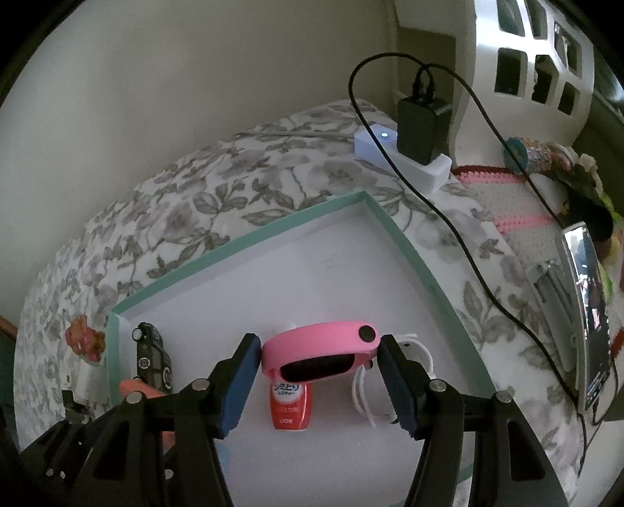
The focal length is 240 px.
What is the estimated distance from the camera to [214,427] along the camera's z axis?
0.196 ft

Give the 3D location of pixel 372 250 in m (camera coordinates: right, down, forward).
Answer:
(0.048, -0.021, 0.201)

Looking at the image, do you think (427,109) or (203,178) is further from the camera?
(203,178)

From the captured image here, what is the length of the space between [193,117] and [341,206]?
1.292 ft

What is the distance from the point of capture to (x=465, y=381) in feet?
0.439

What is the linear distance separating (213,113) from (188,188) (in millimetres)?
195

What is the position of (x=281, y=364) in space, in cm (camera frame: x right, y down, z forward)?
(-1.5, 3.9, 10.0)

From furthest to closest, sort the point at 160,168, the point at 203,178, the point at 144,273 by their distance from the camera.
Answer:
the point at 160,168 > the point at 203,178 > the point at 144,273

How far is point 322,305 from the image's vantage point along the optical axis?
0.184 meters

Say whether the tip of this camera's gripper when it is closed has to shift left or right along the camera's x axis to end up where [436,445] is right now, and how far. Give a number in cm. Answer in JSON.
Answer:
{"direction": "right", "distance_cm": 3.2}

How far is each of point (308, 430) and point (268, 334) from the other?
79mm

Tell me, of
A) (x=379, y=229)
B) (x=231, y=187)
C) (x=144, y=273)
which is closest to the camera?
(x=379, y=229)

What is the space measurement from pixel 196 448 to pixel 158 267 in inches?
10.01

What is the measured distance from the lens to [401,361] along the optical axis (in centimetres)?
8.8

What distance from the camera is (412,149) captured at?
0.675 ft

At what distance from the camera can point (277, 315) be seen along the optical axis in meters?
0.187

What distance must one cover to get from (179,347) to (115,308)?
9.4 centimetres

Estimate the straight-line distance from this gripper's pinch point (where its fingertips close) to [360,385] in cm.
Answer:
4.7

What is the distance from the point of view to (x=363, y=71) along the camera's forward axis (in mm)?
356

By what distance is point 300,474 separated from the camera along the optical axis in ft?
0.408

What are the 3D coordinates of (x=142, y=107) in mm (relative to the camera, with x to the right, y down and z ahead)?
(-341, -330, 290)

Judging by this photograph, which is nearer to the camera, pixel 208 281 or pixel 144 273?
pixel 208 281

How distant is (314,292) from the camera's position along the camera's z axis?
7.54 inches

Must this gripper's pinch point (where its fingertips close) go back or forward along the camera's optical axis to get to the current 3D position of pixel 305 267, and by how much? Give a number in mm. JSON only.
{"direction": "forward", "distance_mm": 75}

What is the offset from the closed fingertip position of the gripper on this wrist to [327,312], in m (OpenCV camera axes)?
(0.008, -0.008, 0.052)

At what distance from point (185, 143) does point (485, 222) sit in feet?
1.743

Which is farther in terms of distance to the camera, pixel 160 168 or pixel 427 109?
pixel 160 168
